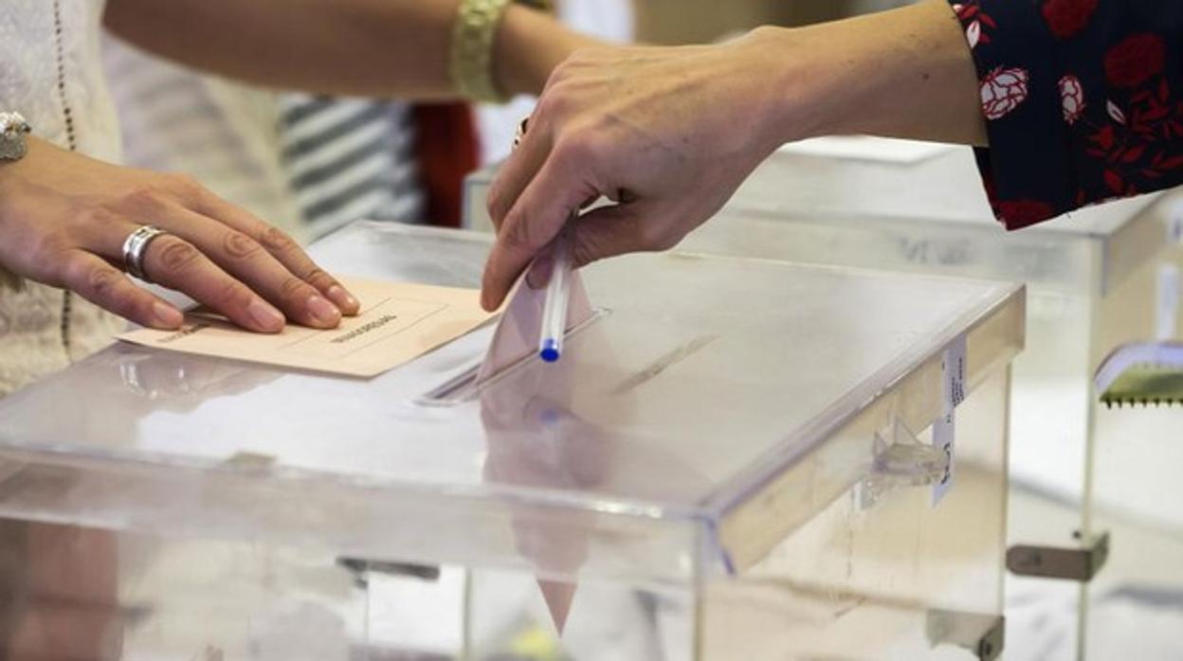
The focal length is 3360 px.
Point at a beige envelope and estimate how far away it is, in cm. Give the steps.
Position in the image: (342, 346)
Endpoints: (122, 338), (487, 317)
Size in pixels = √((487 - 122)² + (338 - 317)²) = 366 px
Actual size ≈ 15.4 cm
Distance = focal length · actual size / size in pixels = 3360 · 15.4 / 366 = 141.4 cm
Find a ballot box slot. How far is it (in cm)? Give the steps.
Position in the image: (468, 374)
Endpoints: (419, 404), (610, 312)
Size in pixels = √((610 - 419)² + (404 - 312)²) = 212 px
Actual size ≈ 8.5 cm
Distance = focal length · actual size / size in pixels = 3360 · 8.5 / 212 = 134.7 cm
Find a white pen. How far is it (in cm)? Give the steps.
Position in the image: (556, 302)
Endpoints: (549, 362), (564, 228)
Size in pixels = √((564 - 549)² + (362 - 228)²) = 135 px
Actual size ≈ 5.5 cm
Distance = focal length · actual size / size in pixels = 3360 · 5.5 / 135 = 136.9 cm
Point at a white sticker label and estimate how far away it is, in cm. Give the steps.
Position in the image: (949, 412)
Endpoints: (938, 503), (959, 336)
Size in pixels = √((959 - 938)² + (503 - 336)²) = 168 px
Actual size ≈ 7.1 cm
Distance = focal length · actual size / size in pixels = 3360 · 7.1 / 168 = 142.0 cm
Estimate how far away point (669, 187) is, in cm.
135.3
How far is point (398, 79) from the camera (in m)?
1.919
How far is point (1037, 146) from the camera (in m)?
1.423
